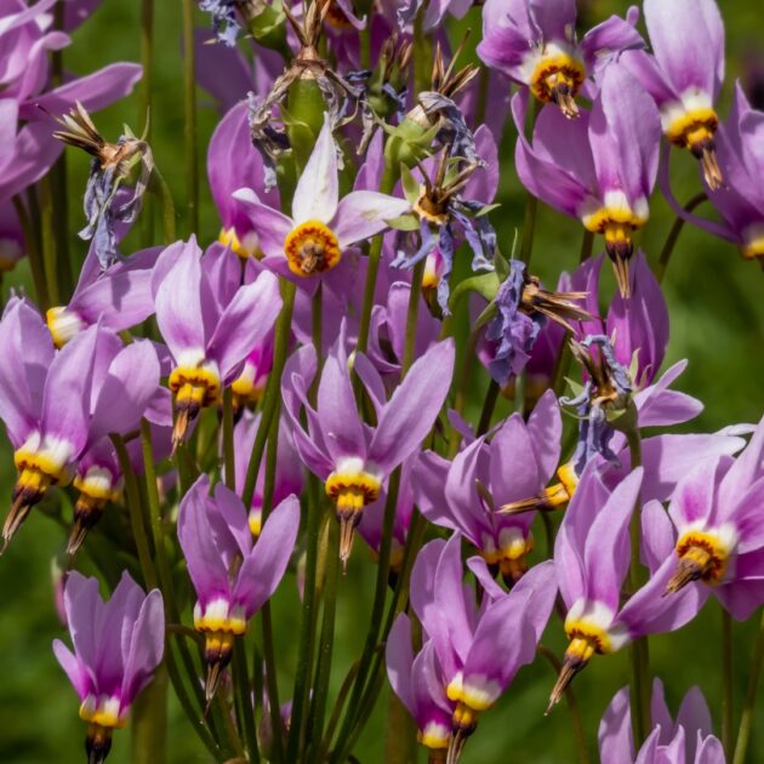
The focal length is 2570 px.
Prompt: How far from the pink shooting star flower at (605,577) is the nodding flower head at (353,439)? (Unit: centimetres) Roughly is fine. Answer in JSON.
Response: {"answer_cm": 3}

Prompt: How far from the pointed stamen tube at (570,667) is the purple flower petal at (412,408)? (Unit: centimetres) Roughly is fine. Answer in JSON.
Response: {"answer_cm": 3}

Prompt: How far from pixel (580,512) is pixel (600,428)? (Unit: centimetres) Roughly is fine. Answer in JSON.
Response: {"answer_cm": 1}

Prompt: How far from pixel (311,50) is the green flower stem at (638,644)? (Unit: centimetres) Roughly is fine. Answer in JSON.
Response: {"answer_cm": 7}

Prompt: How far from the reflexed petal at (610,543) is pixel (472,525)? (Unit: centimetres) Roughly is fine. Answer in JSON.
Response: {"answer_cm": 2}

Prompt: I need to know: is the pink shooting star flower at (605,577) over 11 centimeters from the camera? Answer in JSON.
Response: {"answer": true}

